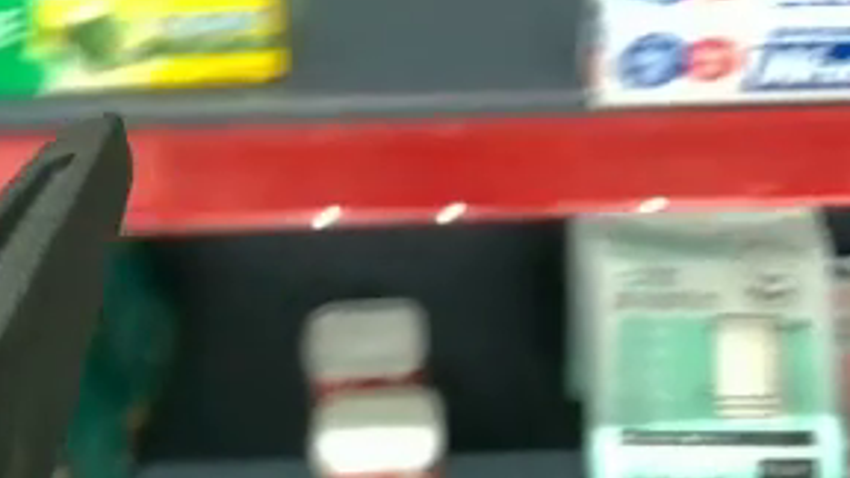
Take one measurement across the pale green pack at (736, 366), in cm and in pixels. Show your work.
Physical size: about 18.2 cm
Edge pixels: (570, 372), (836, 363)
Apparent size = sqrt((836 - 570)^2 + (372 - 363)^2) = 266 px
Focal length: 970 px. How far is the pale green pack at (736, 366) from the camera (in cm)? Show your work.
Distance from the camera = focal length * physical size / apparent size = 970 * 18.2 / 266 = 66.4 cm
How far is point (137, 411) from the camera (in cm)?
68.7
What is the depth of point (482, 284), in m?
0.777
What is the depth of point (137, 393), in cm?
68.7
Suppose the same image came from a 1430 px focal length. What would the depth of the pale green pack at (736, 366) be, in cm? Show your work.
Distance from the camera = focal length * physical size / apparent size = 1430 * 18.2 / 266 = 97.8 cm
